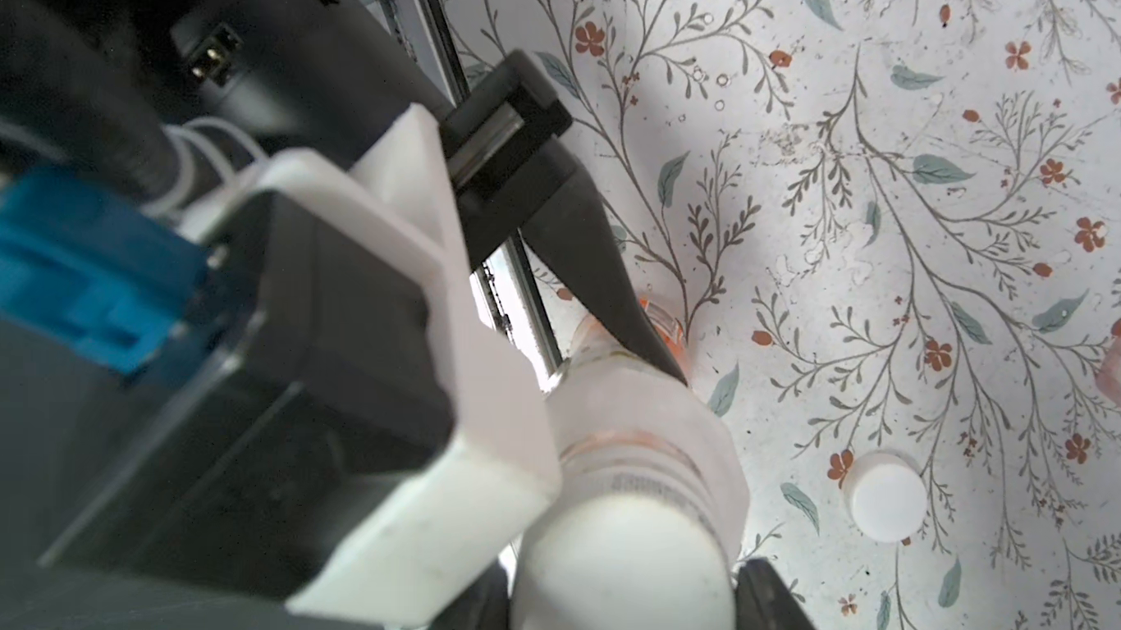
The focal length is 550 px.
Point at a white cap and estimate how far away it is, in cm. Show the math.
Pixel: (886, 493)
Opposite edges: (865, 455), (906, 537)
Apparent size = √((906 - 865)² + (537 - 455)²) = 92 px
Real size ≈ 4.6 cm
Depth = focal length × real size / apparent size = 550 × 4.6 / 92 = 27.5 cm
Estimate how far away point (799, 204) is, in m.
0.282
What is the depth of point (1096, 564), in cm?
29.3
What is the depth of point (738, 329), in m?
0.287
